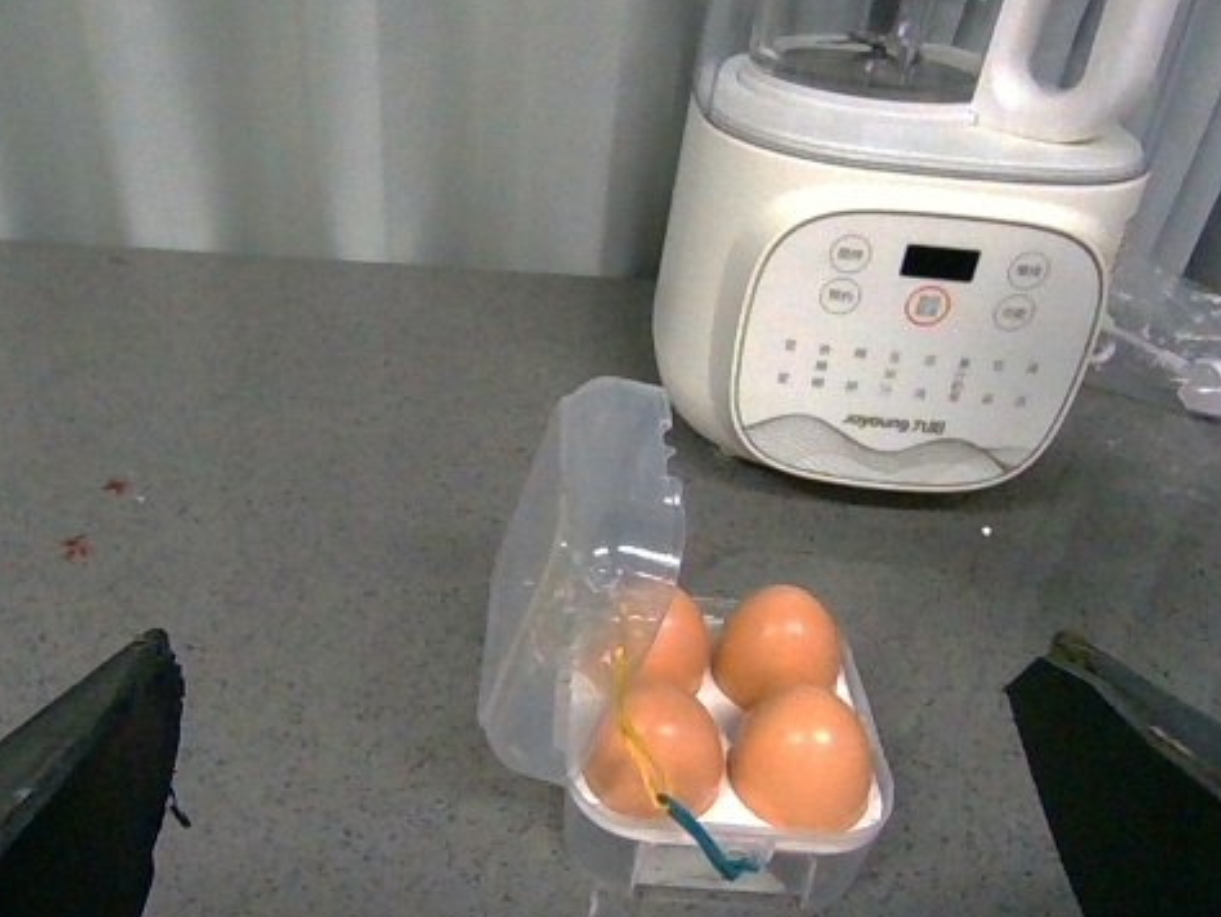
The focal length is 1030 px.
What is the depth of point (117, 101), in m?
0.69
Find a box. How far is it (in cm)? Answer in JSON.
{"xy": [596, 534], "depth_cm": 24.3}
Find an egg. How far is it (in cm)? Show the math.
Pixel: (802, 758)
Edge pixels: (801, 686), (801, 828)
Size in the image = 828 − 686 = 142 px
Actual size ≈ 4.2 cm
Depth = focal length × actual size ÷ size in the image = 1030 × 4.2 ÷ 142 = 30.5 cm
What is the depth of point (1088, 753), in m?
0.09
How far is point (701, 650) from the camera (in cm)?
35.2
